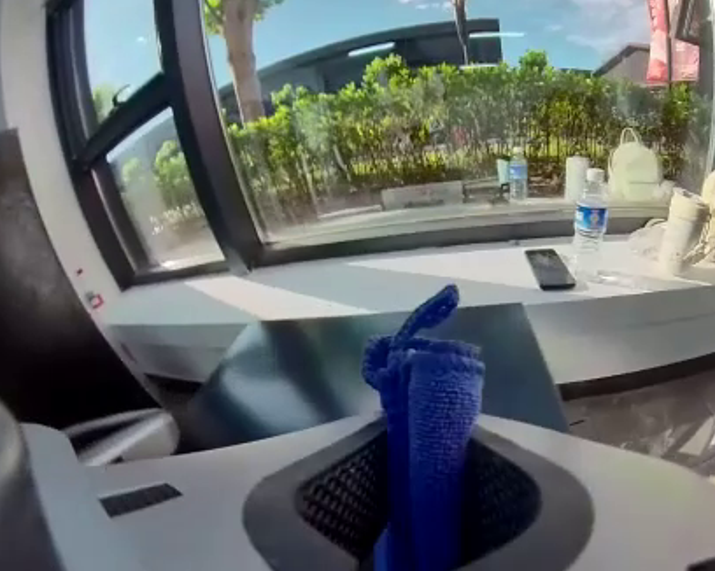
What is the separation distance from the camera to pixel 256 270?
36.44 inches

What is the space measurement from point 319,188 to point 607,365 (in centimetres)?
97.4

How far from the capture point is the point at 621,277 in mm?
391

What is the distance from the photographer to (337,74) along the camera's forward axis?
2.080 feet

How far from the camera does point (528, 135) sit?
0.575 metres

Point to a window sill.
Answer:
[433, 275]

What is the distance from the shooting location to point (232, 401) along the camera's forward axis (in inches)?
12.16

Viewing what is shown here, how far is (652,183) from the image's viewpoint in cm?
48.6

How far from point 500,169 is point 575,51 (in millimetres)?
410

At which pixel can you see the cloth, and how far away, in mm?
(426, 415), 78 mm

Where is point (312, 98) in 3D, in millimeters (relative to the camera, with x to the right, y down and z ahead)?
(-153, -535, 691)

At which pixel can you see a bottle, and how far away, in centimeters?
[593, 219], 36.2 centimeters

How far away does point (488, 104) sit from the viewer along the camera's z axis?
56.8 cm

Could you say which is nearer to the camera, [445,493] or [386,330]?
[445,493]

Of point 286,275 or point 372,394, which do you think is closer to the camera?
point 372,394

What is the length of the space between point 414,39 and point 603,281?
76.2 centimetres

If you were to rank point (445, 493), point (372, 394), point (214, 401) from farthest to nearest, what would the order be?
point (214, 401) → point (372, 394) → point (445, 493)

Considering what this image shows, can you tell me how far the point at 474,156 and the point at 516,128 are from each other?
0.145 m

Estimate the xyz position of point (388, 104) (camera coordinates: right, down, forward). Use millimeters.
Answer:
(63, -501, 647)

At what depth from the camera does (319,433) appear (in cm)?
9.0
